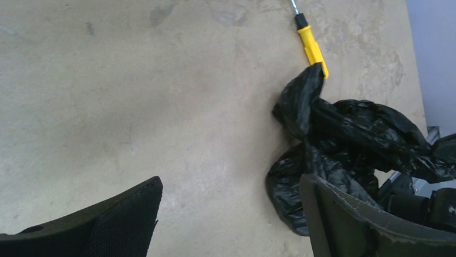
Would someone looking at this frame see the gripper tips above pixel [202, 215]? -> Yes.
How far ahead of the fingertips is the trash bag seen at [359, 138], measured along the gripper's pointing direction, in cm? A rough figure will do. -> 10 centimetres.
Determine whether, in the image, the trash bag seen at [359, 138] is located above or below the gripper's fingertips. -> Above.
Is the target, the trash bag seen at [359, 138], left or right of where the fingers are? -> Right.
